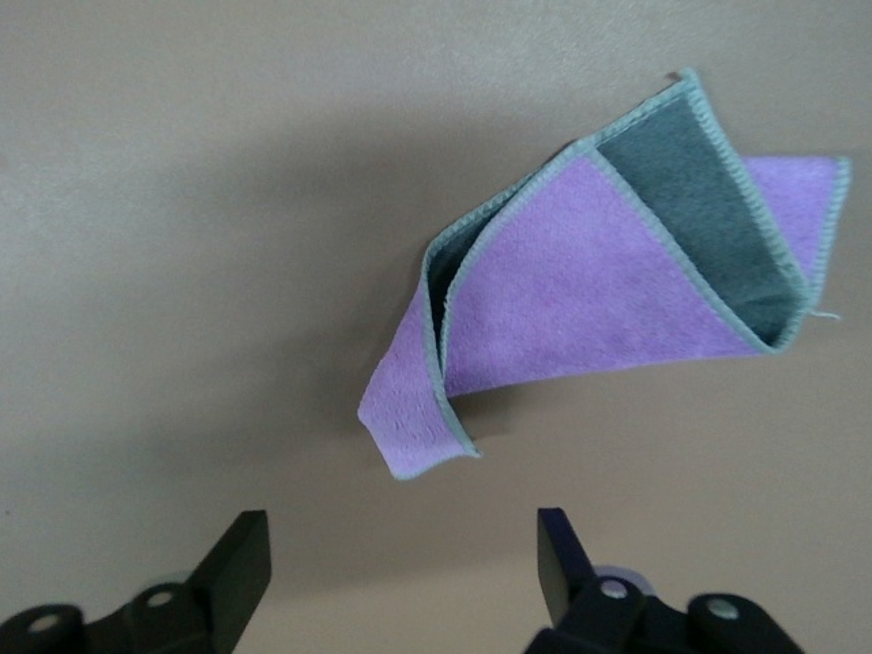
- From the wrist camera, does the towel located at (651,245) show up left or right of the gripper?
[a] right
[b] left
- [a]
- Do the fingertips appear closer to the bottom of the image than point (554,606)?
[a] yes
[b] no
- [b]
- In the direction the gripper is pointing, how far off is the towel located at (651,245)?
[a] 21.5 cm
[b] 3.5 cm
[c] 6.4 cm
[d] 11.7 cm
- [c]
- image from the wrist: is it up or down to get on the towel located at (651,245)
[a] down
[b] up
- [b]
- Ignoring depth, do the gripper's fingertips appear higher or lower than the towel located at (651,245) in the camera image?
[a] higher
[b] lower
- [b]
